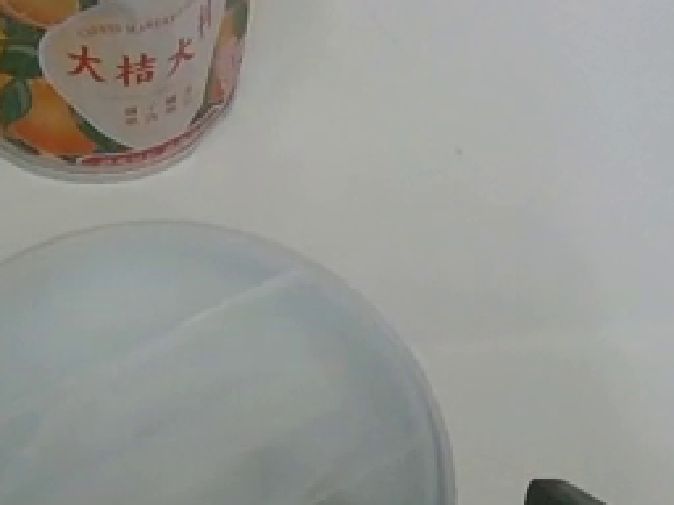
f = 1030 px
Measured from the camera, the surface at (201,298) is 12.2cm away.
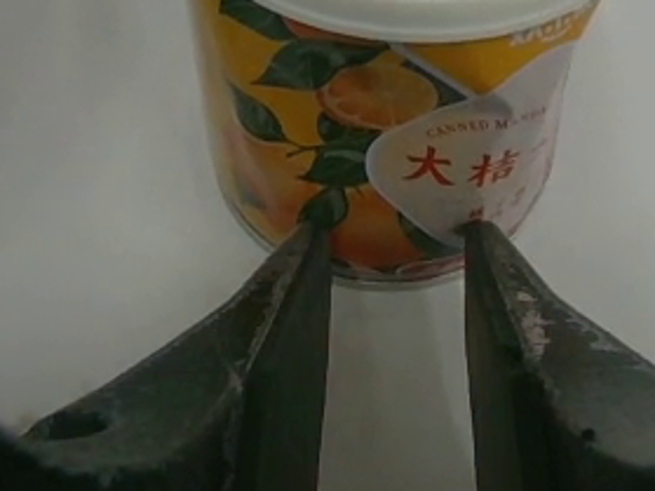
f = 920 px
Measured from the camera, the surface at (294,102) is 12.3cm away.
